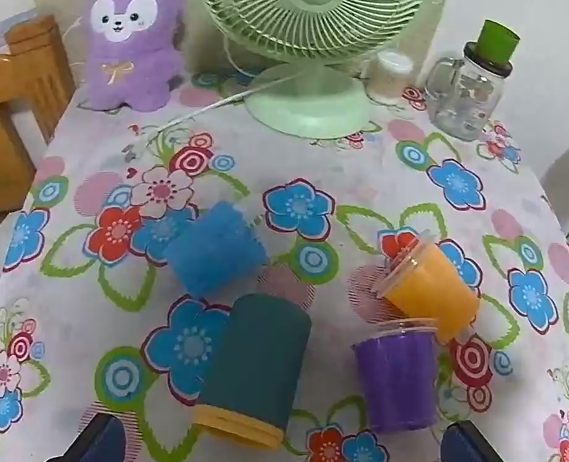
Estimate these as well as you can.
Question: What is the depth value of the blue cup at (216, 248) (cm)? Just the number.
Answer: 30.1

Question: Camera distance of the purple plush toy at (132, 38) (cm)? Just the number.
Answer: 41.1

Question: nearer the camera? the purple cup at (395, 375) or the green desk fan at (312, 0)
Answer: purple cup

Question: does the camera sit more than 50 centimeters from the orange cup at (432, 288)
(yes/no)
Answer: no

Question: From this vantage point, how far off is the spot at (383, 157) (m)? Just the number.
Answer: 0.475

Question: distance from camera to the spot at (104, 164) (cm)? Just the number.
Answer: 42.6

